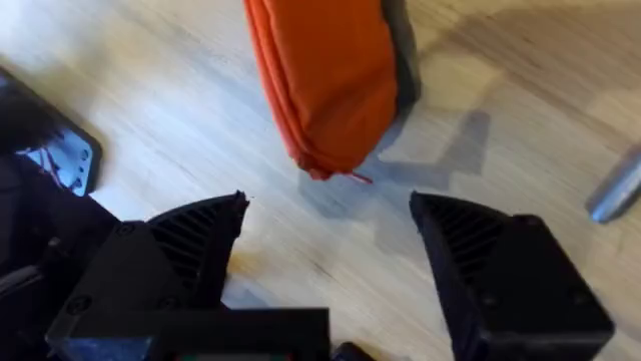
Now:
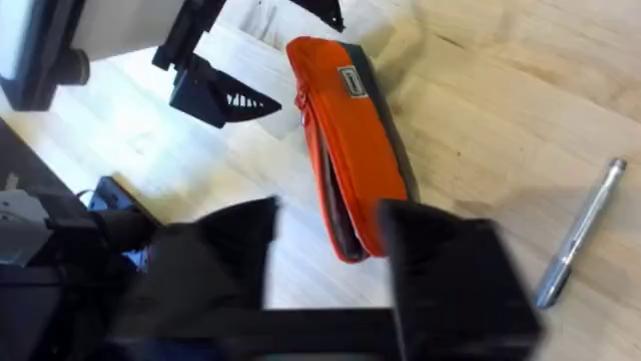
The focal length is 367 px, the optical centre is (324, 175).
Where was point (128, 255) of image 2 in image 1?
[25, 153]
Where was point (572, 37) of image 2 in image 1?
out of view
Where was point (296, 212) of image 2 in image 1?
[233, 85]
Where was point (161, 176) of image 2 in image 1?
[36, 39]
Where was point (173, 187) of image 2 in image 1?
[56, 54]
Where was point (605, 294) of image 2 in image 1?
out of view
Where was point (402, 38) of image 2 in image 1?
out of view
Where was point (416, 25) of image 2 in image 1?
out of view
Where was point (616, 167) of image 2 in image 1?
out of view
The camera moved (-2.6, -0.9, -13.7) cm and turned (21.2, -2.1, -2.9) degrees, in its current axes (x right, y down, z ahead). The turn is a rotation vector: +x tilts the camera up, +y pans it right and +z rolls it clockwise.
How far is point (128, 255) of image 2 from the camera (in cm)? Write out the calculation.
Same point in image 1: (25, 153)
Lens distortion: small
Without the rotation = (25, 153) rotated by (-21.2, 2.1, 2.9) degrees = (34, 276)
Parallax in x = 34 - 128 = -94 px
Pixels from centre = 34 - 324 = -290 px
Depth = (focal length · move right - pixels from centre · move ahead) / parallax = (367 · (-2.6) - (-290) · (-13.7)) / (-94) = (-954.2 - 3973) / (-94) = -4927.2 / (-94) = 52.4 cm
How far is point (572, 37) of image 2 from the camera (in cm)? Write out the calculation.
Same point in image 1: out of view, so can't triangulate
Estimated depth ≈ 32.5 cm
